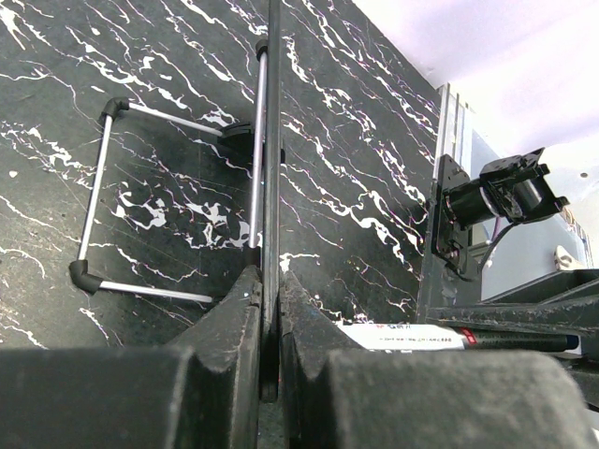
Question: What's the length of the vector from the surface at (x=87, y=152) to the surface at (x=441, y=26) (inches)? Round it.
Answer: 25 inches.

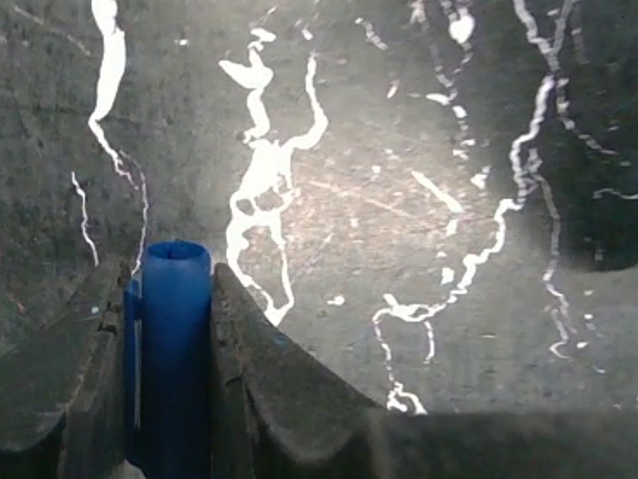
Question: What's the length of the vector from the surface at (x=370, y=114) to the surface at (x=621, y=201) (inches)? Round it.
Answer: 3 inches.

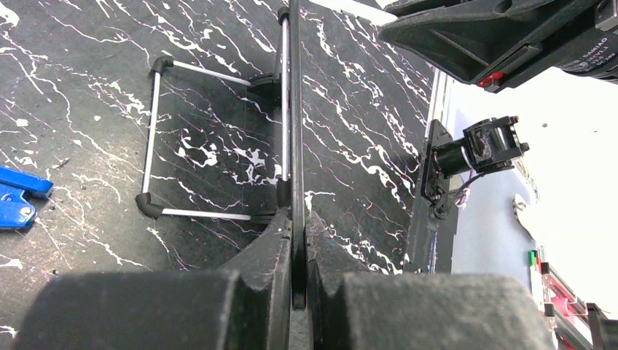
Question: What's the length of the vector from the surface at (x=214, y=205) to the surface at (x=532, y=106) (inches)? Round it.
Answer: 34 inches.

